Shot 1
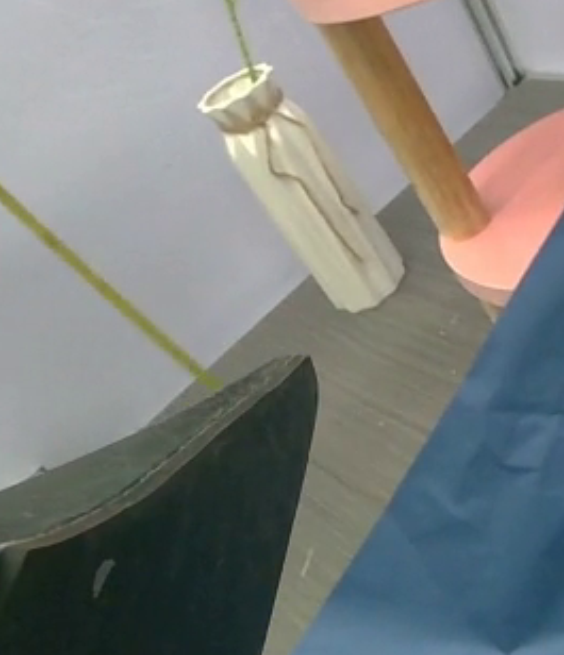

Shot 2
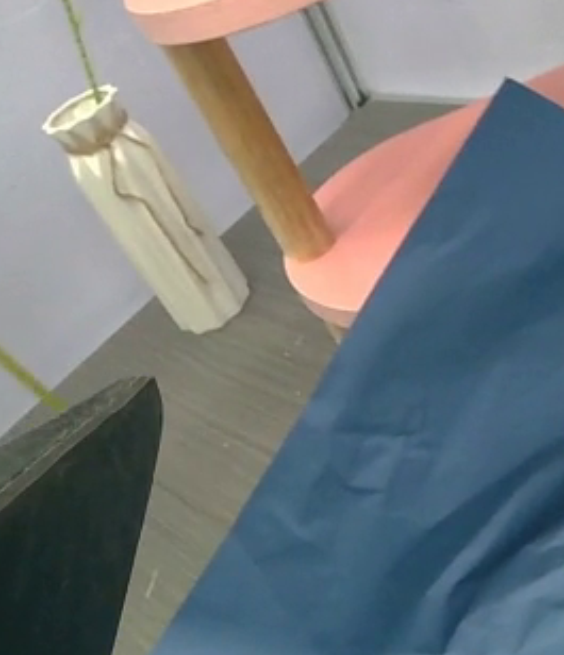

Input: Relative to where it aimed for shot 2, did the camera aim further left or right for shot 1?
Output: left
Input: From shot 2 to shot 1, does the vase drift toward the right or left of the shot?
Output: right
